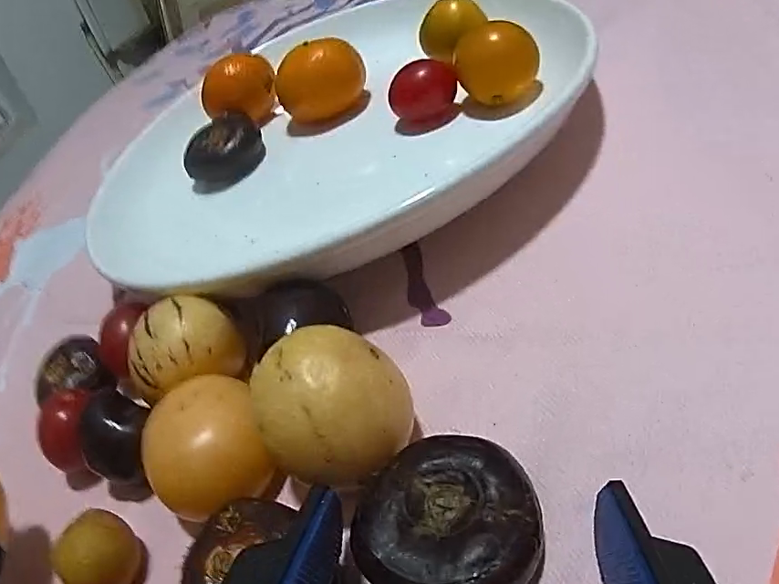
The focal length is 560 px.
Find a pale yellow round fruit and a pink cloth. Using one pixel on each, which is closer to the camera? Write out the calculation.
Pale yellow round fruit: at (331, 405), depth: about 12.0 cm
Pink cloth: at (630, 297), depth: about 16.2 cm
Depths: 12.0 < 16.2
Closer: pale yellow round fruit
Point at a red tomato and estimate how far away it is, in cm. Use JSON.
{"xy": [422, 91], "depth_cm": 22.3}
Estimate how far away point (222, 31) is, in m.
0.532
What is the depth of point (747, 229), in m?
0.167
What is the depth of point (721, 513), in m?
0.117
